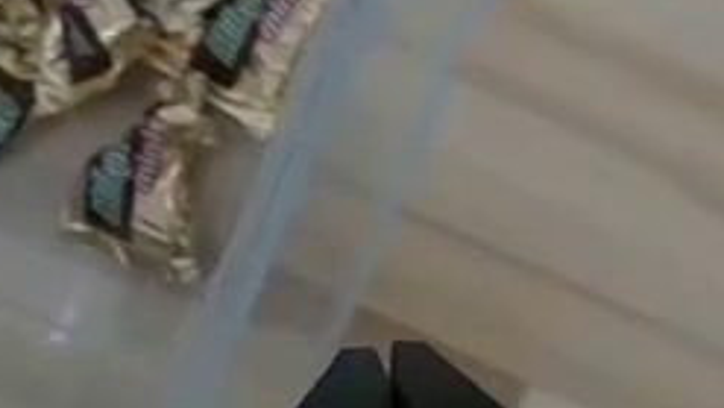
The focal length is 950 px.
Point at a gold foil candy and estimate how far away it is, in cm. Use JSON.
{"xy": [89, 33], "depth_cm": 24.6}
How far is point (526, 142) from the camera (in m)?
0.246
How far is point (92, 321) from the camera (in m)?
0.251
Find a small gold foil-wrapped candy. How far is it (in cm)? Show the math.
Position in the image: (133, 201)
Edges: (82, 171), (199, 181)
Size in pixels = √((199 − 82)² + (181 − 171)²) = 117 px
Physical size ≈ 3.1 cm
Depth = focal length × physical size ÷ size in pixels = 950 × 3.1 ÷ 117 = 25.2 cm
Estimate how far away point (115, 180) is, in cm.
25.0
